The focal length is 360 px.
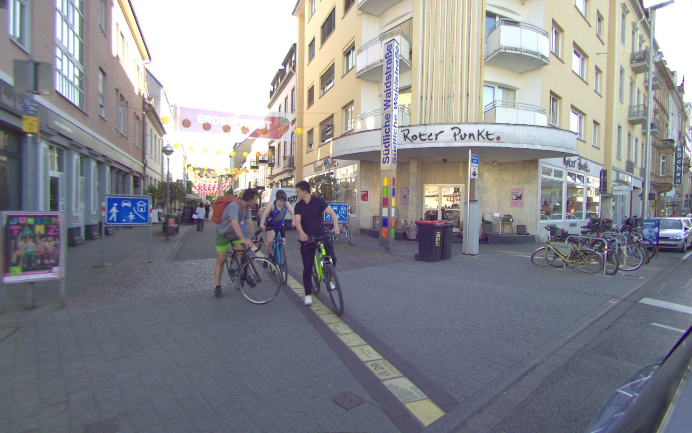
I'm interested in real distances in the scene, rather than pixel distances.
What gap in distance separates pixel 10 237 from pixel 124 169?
674 inches

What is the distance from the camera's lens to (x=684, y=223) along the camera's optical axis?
51.7 ft

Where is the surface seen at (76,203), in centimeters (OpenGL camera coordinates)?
(-866, 27, -1172)

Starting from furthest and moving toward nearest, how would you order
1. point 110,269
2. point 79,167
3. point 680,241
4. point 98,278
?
point 680,241
point 79,167
point 110,269
point 98,278

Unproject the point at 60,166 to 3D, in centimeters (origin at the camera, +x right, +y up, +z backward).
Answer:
(-891, 139, -1133)

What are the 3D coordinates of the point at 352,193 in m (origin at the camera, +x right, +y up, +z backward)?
(0.73, 1.15, -22.99)

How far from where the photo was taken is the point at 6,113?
7613 millimetres

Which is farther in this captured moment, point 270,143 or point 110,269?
point 270,143

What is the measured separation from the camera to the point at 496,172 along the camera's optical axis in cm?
1679

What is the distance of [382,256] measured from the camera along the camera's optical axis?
33.1ft

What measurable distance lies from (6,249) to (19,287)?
5.52ft

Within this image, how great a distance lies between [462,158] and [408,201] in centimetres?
316

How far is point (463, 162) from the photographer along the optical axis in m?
16.6

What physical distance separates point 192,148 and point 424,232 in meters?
22.1

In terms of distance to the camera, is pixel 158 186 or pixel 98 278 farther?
pixel 158 186

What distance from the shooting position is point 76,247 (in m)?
10.7

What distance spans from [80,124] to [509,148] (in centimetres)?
1531

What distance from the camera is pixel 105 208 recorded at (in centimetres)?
804

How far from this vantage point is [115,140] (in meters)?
17.2

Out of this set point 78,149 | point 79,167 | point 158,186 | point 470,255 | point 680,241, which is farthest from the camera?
point 158,186

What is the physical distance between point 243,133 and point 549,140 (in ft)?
46.7

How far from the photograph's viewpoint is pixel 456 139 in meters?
12.9
